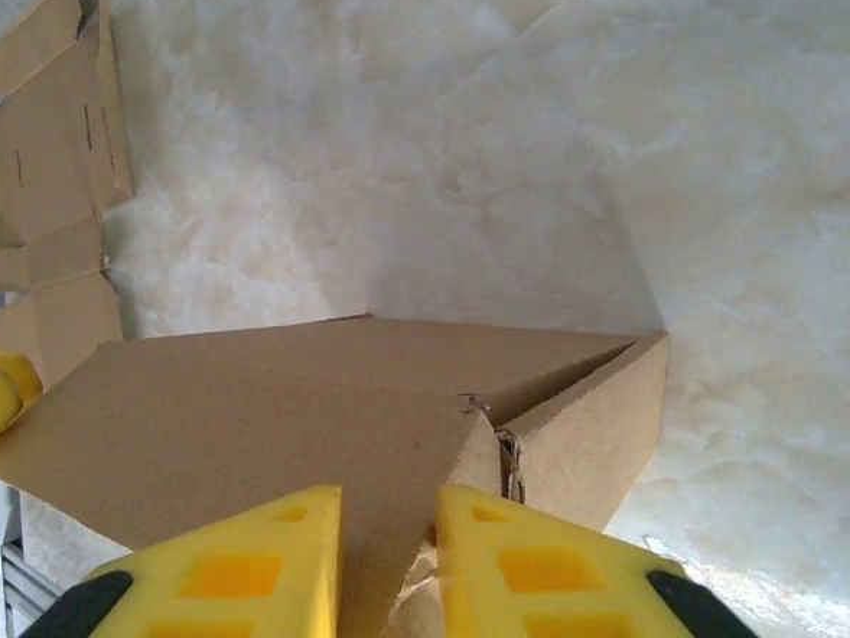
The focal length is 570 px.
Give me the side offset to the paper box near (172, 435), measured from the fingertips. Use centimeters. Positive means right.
-5.4
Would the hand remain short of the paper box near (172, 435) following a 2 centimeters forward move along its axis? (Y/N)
Y
